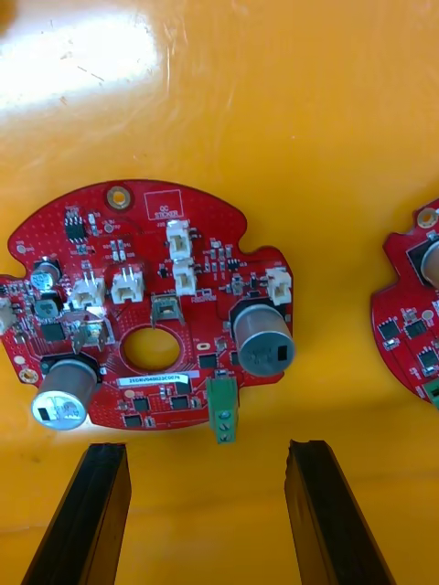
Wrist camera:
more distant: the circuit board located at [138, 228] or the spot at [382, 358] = the spot at [382, 358]
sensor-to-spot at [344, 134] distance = 105 mm
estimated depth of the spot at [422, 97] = 103 mm
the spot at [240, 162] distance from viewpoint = 106 mm
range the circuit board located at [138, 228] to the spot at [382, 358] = 98 mm
